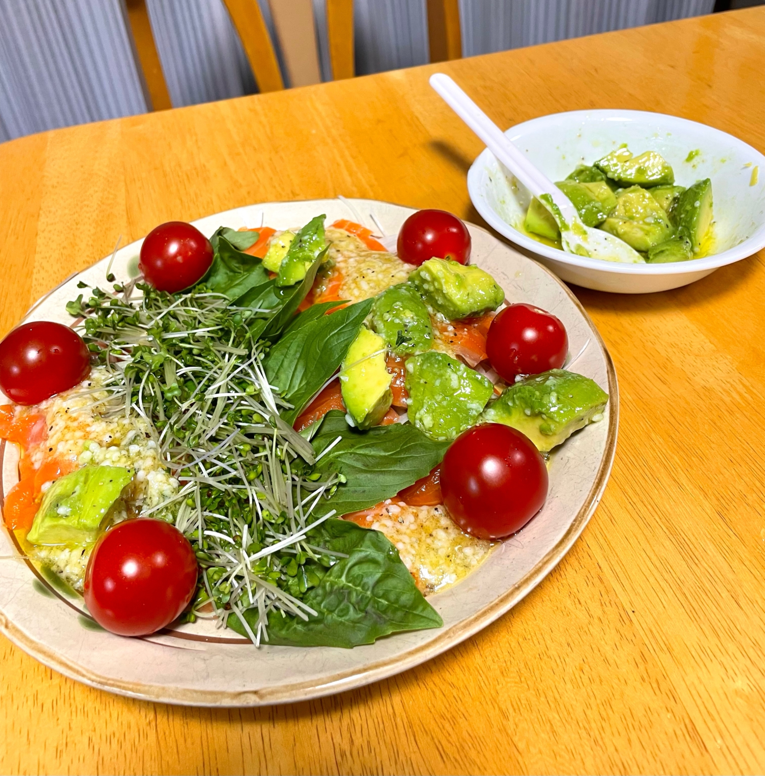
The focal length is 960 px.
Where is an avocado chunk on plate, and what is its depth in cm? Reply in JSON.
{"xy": [548, 406], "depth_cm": 30.9}
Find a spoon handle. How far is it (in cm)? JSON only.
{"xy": [499, 142], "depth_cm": 42.5}
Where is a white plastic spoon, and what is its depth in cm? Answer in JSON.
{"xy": [535, 181], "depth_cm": 41.2}
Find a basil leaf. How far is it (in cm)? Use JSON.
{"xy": [352, 595], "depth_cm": 28.0}
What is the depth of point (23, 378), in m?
0.337
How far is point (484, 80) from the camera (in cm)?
55.7
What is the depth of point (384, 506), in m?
0.309
